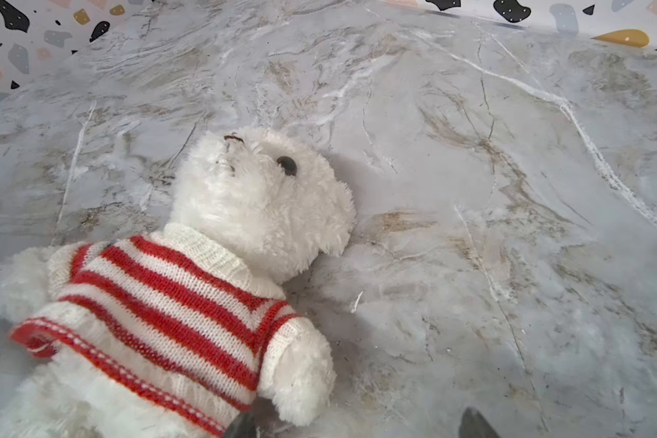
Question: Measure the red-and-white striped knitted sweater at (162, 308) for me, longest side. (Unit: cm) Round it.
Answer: 15cm

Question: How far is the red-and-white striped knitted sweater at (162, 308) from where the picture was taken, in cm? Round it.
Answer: 18cm

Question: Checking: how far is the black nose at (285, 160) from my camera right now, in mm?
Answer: 244mm

